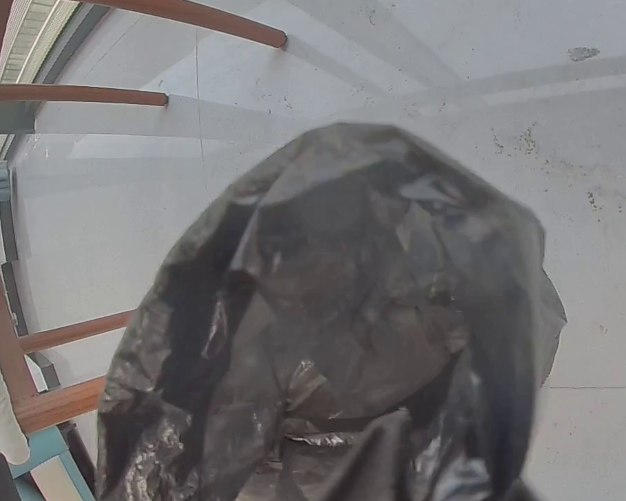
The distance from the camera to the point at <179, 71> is 70.2 centimeters.
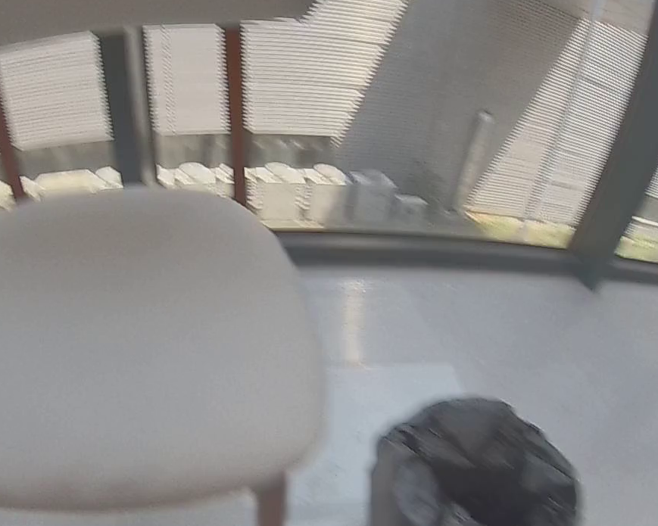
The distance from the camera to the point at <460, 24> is 91.6 centimeters.
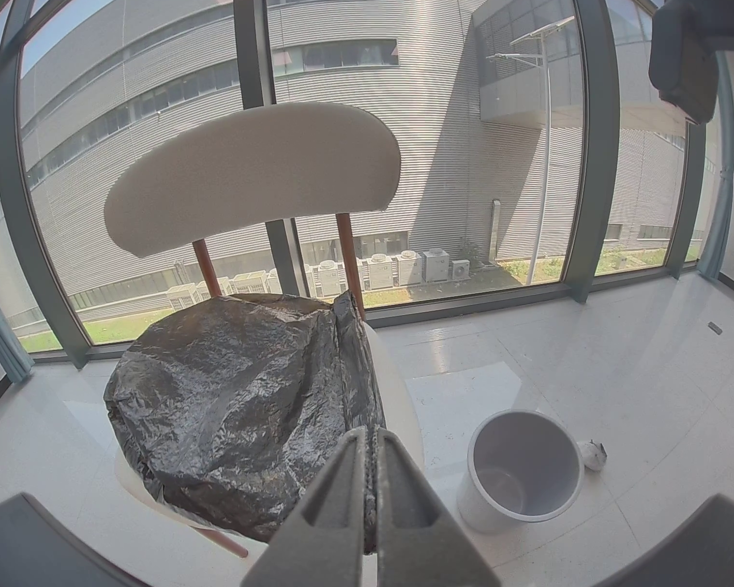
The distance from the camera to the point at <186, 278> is 90.0 centimeters.
